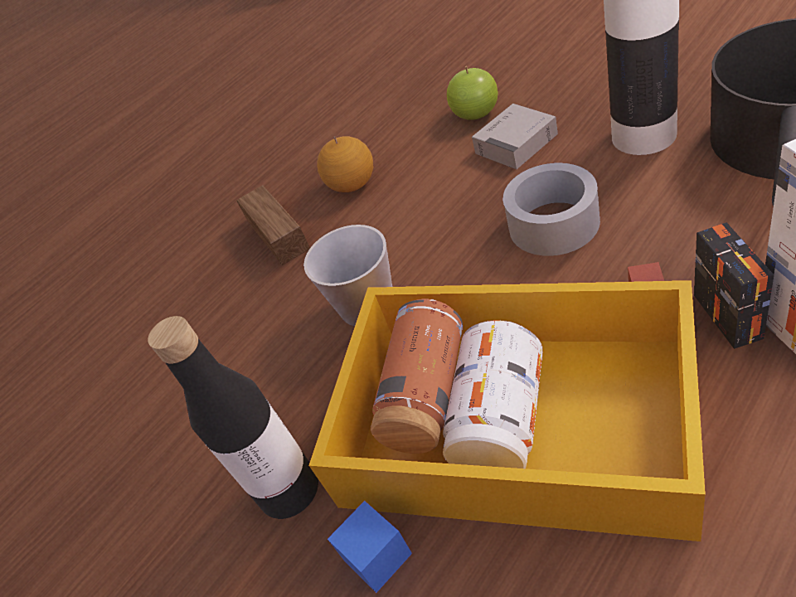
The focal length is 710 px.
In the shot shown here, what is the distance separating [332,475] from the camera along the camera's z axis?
23.04 inches

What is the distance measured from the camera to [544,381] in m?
0.66

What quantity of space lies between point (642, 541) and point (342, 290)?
0.36m

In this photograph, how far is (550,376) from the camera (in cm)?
66.5

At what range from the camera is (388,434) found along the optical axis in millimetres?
593

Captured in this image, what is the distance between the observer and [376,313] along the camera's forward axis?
0.70 meters

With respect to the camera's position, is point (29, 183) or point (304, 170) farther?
point (29, 183)

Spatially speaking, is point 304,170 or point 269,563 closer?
point 269,563

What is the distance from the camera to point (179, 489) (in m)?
0.69

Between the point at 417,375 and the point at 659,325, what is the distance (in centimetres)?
23.0

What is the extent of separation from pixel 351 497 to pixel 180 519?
0.590 ft

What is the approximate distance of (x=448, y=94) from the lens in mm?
969

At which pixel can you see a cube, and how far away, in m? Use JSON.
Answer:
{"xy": [370, 546], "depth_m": 0.554}

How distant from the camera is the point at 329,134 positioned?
3.514ft

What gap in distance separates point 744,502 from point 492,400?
0.21 metres

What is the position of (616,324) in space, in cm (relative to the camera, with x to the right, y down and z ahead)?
(20.2, 2.4, 65.3)

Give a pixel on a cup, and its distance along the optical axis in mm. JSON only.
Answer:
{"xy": [347, 264], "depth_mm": 797}

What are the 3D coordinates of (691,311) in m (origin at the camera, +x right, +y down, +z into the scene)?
(0.243, 0.011, 0.584)

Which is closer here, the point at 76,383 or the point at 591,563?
the point at 591,563
